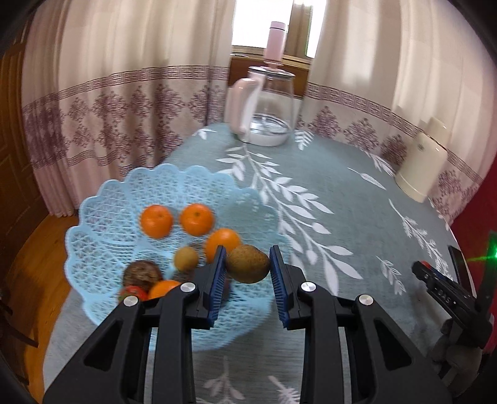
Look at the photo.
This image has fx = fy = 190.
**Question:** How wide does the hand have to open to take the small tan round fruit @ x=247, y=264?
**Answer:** Probably around 1 inch.

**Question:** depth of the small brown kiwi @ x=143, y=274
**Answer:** Around 6 inches.

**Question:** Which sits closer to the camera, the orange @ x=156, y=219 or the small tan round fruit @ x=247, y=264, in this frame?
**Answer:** Closer: the small tan round fruit

